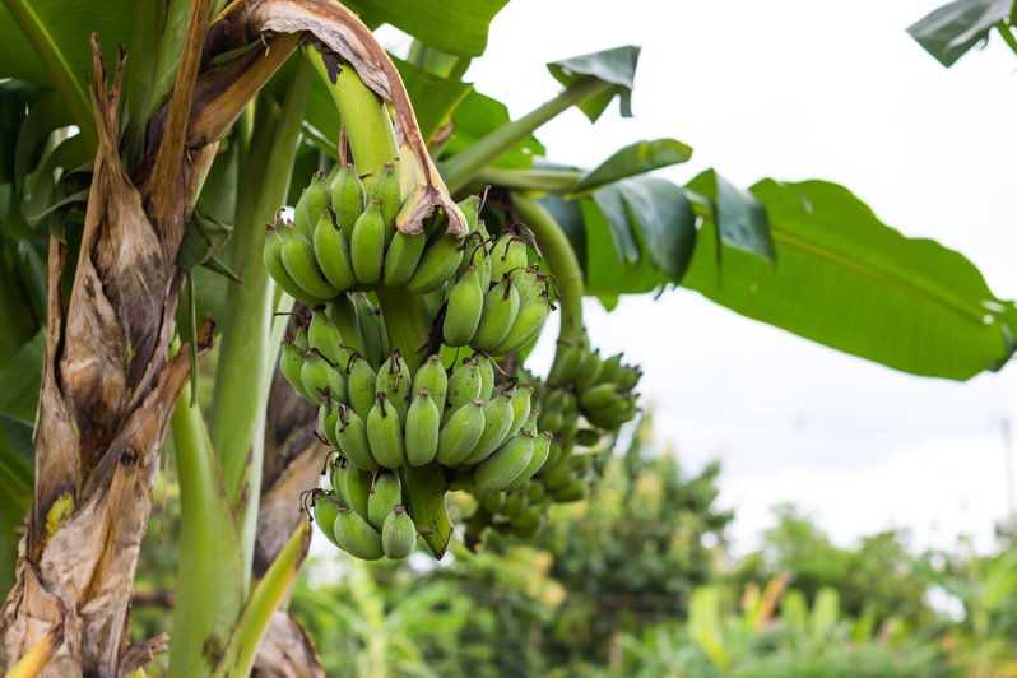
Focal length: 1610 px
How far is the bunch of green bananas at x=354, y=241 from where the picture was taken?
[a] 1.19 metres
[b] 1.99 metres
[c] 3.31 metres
b
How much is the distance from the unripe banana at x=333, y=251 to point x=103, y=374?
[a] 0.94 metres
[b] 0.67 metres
b
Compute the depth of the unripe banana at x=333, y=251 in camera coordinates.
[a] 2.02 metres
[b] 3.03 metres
a
